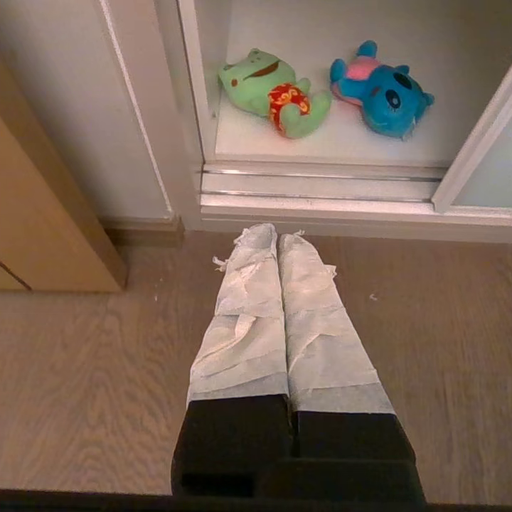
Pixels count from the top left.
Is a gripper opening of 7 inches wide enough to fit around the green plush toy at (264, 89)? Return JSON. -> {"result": true}
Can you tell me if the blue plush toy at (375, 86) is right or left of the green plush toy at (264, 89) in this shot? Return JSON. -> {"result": "right"}
